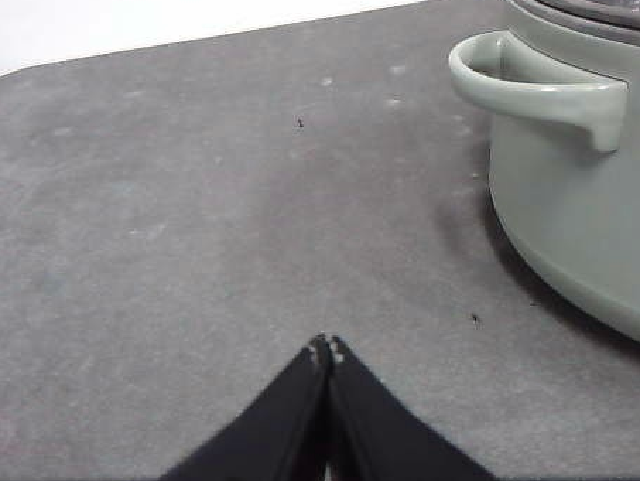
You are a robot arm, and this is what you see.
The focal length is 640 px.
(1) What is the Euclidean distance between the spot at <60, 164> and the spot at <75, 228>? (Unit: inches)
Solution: 4.5 in
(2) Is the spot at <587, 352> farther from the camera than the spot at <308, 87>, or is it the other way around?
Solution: The spot at <308, 87>
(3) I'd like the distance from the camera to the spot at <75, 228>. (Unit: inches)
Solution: 17.2 in
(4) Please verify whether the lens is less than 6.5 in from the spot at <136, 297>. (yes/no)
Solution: No
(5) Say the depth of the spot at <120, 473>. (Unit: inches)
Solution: 10.4 in
